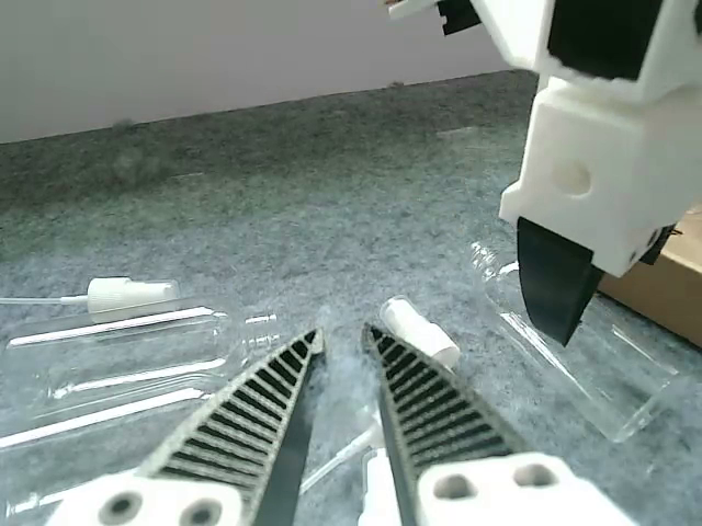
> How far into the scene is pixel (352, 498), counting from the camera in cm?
20 centimetres
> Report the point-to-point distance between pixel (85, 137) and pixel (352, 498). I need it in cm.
35 centimetres
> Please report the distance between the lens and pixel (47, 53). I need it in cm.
37 centimetres
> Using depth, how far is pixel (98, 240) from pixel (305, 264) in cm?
13 centimetres
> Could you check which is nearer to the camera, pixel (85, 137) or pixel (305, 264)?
pixel (305, 264)
